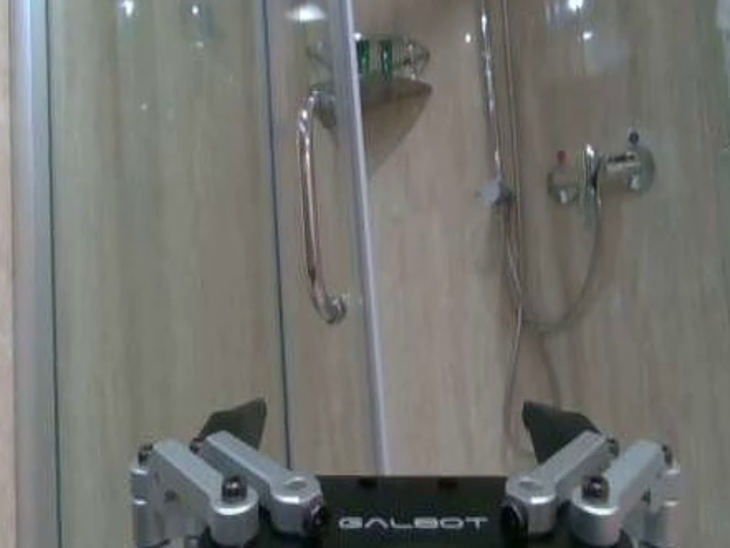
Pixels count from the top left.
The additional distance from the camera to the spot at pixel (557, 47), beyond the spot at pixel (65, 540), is 45 cm.
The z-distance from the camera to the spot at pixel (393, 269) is 122 cm.
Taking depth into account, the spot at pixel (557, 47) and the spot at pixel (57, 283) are 91 cm apart.
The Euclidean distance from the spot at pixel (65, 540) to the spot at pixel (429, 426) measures 73 cm.
